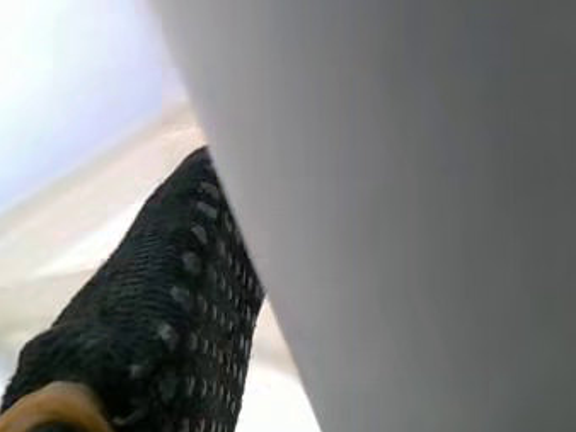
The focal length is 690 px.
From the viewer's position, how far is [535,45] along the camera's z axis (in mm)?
44

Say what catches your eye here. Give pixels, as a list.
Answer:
- leg (515, 131)

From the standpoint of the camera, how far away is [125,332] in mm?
62

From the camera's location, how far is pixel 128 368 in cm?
6.0

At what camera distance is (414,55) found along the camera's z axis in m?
0.046

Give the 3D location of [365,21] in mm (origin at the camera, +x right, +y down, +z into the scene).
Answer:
(5, -13, 46)

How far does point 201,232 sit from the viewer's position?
0.069 metres

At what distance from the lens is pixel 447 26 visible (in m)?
0.044

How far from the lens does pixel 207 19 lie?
5.3 centimetres

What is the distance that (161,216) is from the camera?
0.235ft

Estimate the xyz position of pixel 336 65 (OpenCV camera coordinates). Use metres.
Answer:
(0.003, -0.011, 0.048)
